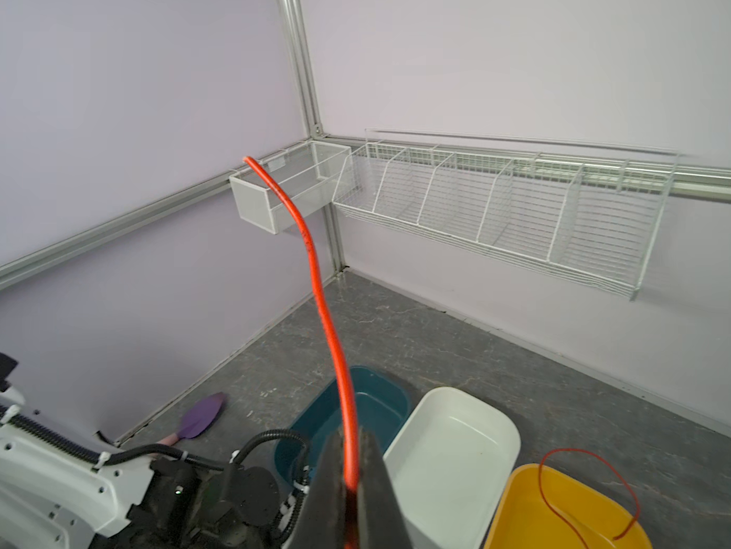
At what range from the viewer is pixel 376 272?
3.521 feet

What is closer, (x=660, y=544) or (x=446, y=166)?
(x=660, y=544)

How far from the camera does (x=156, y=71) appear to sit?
2.076 feet

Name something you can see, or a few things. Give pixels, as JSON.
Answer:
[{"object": "red-orange cable", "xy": [317, 297]}]

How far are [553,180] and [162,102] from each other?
2.447ft

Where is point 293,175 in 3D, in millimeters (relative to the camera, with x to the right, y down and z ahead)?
(-192, -248, 912)

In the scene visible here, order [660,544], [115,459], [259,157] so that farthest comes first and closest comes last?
[259,157] > [660,544] > [115,459]

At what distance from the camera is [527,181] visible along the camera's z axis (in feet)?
2.143

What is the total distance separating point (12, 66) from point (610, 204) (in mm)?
958

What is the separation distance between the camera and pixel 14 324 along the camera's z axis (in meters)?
0.589

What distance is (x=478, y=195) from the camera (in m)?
0.730

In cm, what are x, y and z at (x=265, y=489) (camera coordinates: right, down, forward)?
(-11.8, 23.3, 42.3)

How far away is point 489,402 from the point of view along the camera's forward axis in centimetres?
71.0

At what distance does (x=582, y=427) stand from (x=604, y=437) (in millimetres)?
32

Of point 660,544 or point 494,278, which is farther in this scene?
point 494,278

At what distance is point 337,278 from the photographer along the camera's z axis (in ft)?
3.586

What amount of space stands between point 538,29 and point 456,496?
2.240ft

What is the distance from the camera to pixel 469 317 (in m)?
0.904
